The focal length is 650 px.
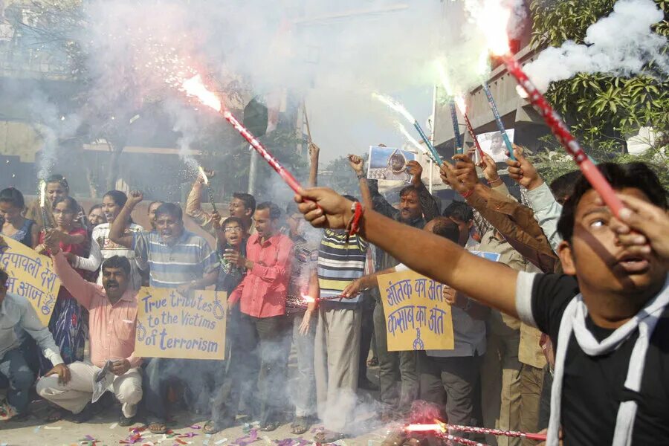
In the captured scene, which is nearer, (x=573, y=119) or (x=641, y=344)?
(x=641, y=344)

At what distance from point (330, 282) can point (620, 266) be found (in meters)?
4.34

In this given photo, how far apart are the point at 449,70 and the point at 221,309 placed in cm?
306

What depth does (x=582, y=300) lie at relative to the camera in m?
1.71

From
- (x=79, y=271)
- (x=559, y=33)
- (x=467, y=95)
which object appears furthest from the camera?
(x=467, y=95)

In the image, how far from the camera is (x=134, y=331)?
5.80m

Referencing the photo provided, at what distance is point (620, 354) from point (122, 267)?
501 centimetres

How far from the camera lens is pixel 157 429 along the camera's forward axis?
5480 mm

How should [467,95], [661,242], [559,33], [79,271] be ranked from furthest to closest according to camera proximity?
[467,95], [79,271], [559,33], [661,242]

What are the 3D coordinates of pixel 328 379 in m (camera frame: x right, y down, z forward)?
(-0.06, 1.40, 5.79)

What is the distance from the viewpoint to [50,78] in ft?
40.7

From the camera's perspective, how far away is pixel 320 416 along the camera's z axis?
5746 millimetres

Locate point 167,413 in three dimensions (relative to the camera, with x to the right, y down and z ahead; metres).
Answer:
(-1.47, 1.68, 5.69)

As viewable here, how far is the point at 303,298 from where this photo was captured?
5.96 metres

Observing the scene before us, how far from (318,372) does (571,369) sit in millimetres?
4278

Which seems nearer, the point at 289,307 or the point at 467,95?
the point at 289,307

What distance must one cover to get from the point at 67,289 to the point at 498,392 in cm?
390

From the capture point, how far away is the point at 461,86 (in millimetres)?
5410

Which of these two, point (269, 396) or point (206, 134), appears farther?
point (206, 134)

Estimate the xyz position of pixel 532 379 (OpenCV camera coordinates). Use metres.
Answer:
(1.42, 1.12, 4.63)

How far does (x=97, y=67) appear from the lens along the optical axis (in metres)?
10.4

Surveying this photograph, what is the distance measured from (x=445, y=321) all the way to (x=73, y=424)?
3.33 metres

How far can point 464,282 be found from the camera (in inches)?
76.9
